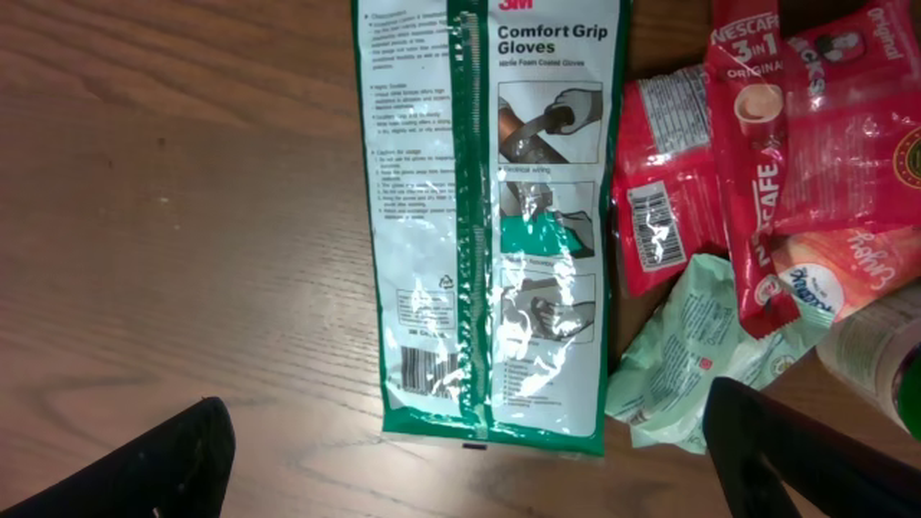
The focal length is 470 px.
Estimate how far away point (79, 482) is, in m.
0.064
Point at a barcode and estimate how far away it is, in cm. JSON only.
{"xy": [659, 249], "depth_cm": 23.4}
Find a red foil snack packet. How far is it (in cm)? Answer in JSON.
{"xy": [743, 64], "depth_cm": 20.1}
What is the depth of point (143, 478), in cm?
6.9
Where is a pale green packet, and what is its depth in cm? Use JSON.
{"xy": [692, 346], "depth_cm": 23.1}
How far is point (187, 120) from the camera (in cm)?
27.0
